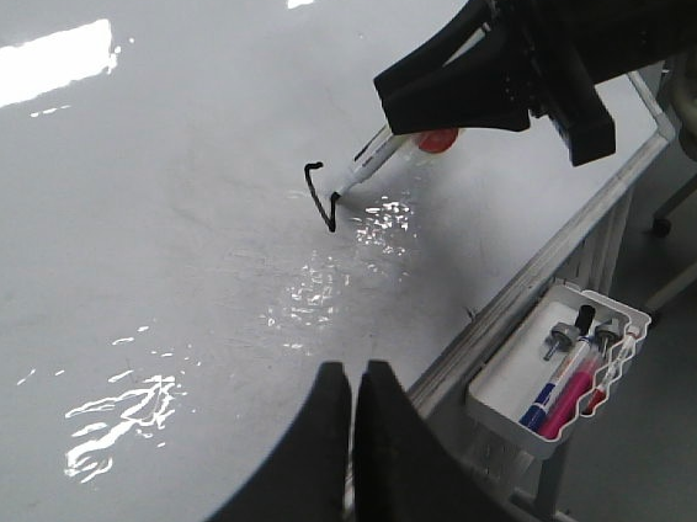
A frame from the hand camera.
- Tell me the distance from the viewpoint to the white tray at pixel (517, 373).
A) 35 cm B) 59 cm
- B
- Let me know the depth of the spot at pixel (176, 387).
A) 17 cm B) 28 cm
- B
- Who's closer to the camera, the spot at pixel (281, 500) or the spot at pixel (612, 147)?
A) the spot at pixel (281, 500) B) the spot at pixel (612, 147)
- A
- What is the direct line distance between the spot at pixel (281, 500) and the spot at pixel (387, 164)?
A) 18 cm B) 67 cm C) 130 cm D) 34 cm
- D
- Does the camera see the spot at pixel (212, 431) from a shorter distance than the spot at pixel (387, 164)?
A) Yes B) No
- A
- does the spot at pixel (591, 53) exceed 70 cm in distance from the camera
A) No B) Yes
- A
